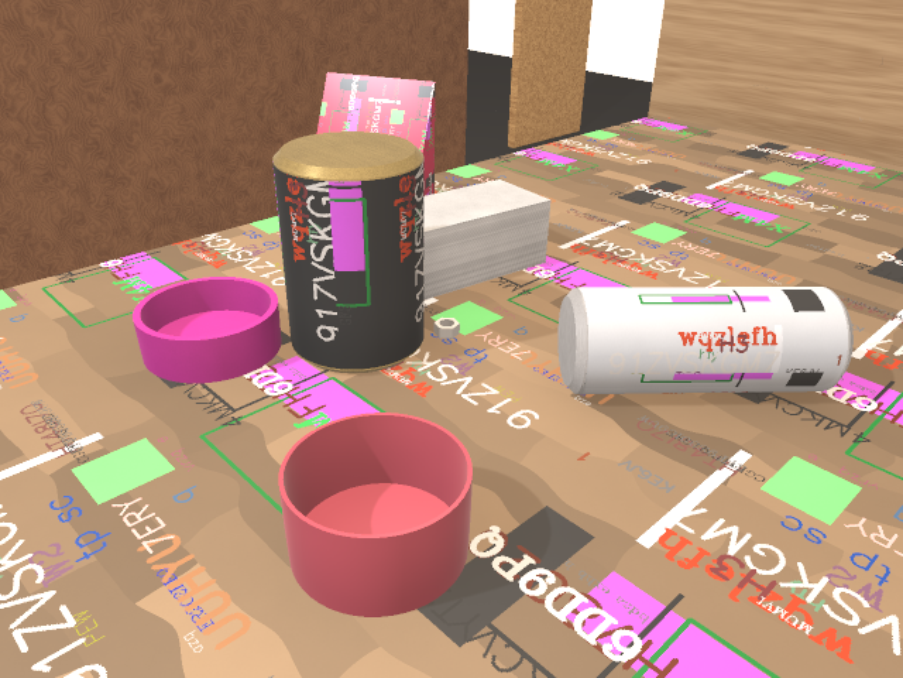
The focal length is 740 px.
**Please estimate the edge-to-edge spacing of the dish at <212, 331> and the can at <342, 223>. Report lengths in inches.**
0.2 inches

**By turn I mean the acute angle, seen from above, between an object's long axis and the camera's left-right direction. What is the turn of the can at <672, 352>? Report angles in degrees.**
3°

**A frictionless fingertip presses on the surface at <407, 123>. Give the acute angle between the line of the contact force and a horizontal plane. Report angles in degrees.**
28°

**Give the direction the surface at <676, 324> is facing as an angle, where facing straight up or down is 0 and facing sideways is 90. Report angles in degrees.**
44°

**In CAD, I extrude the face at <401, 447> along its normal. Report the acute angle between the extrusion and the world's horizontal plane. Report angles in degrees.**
1°

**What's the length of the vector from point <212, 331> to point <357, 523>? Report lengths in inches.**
6.9 inches

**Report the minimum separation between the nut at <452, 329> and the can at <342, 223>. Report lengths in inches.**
0.3 inches

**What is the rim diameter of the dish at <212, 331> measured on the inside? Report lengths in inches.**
2.7 inches

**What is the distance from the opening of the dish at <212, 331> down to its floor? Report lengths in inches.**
0.8 inches

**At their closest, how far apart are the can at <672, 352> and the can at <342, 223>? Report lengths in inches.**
2.9 inches

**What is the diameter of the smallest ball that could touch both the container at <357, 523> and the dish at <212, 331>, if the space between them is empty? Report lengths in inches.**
4.3 inches

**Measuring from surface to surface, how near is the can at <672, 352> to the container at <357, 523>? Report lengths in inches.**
3.6 inches

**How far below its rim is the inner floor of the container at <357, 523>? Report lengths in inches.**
1.4 inches

